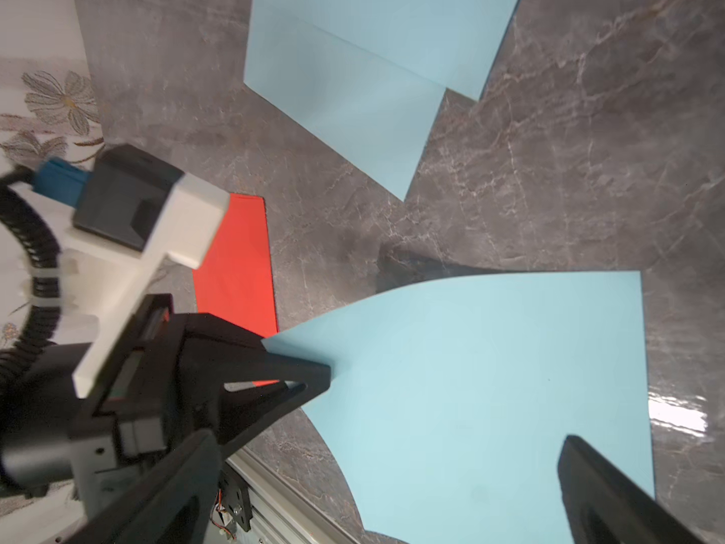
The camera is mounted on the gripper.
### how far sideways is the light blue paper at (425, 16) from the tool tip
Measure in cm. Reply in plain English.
The arm's lateral step to align the jaws with the light blue paper at (425, 16) is 1.9cm right.

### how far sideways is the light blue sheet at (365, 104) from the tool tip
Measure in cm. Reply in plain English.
The arm's lateral step to align the jaws with the light blue sheet at (365, 104) is 1.3cm left.

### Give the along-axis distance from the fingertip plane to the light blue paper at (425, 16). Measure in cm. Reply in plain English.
The forward offset of the light blue paper at (425, 16) from the gripper's fingertips along the approach axis is 14.1cm.

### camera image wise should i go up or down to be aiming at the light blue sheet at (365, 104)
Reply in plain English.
Pointing the TCP at the light blue sheet at (365, 104) means moving it in the image up.

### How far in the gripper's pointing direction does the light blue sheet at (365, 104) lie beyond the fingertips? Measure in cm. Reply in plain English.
Along where the gripper points, the separation between its tips and the light blue sheet at (365, 104) is 16.0cm.

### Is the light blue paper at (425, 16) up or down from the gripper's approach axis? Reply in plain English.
To aim directly at the light blue paper at (425, 16), the end effector must shift, in its own frame, up.

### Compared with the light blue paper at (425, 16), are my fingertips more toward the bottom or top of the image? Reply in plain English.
The fingertips are nearer the bottom of the image than the light blue paper at (425, 16).

